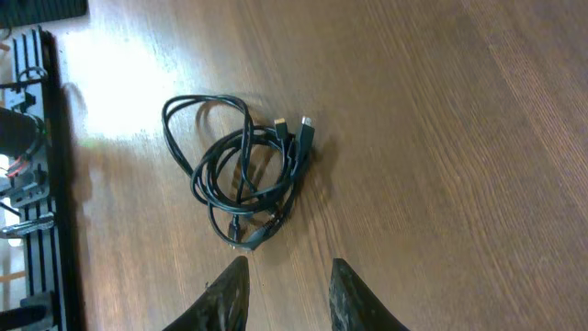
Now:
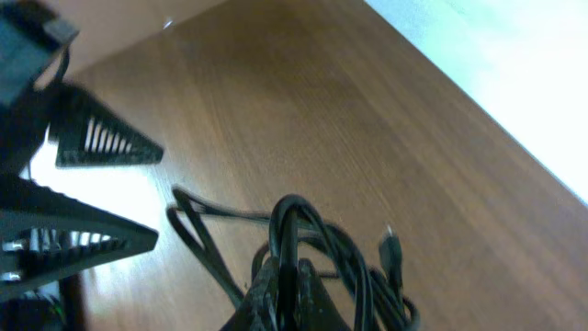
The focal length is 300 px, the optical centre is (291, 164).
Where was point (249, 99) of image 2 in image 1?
out of view
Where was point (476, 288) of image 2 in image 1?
[490, 160]
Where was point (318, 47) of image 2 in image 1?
out of view
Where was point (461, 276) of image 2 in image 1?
[476, 146]
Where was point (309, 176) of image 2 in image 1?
[317, 18]
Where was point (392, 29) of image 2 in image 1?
out of view
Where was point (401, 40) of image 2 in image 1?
out of view
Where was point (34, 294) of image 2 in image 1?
[18, 112]
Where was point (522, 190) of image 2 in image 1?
out of view
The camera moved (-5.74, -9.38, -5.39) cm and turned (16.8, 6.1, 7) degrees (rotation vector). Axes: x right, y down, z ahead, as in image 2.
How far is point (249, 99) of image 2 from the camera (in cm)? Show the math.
In image 1: out of view, so can't triangulate
Estimated depth ≈ 59.8 cm
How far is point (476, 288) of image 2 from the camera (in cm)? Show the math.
In image 1: (490, 160)
Lens distortion: small
Without the rotation = (490, 160) rotated by (-16.8, -6.1, -7) degrees = (455, 225)
Disparity in y = 225 − 288 = -63 px
Pixels from centre = 225 − 164 = 61 px
Depth = (focal length × move down − pixels from centre × move ahead) / disparity = (300 × (-9.38) − 61 × (-5.39)) / (-63) = (-2814 − (-328.79)) / (-63) = -2485.21 / (-63) = 39.4 cm
